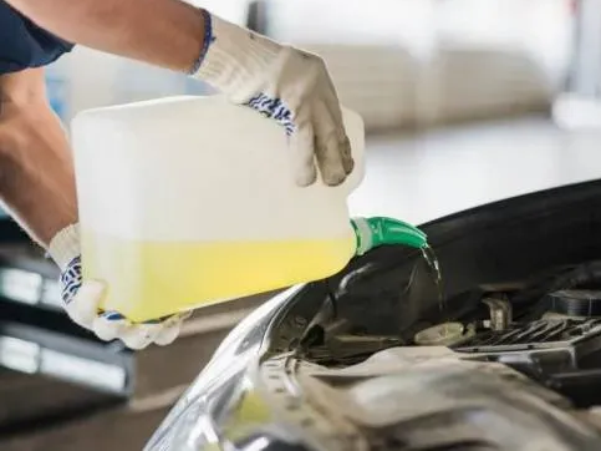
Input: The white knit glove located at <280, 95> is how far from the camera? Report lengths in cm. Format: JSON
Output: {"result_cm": 131.2}
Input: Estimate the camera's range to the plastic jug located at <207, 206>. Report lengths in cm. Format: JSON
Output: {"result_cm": 130.4}
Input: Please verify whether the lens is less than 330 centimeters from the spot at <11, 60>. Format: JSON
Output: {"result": true}
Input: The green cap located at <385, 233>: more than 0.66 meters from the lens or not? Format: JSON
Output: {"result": true}
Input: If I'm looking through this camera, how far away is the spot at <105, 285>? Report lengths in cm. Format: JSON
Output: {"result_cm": 133.8}
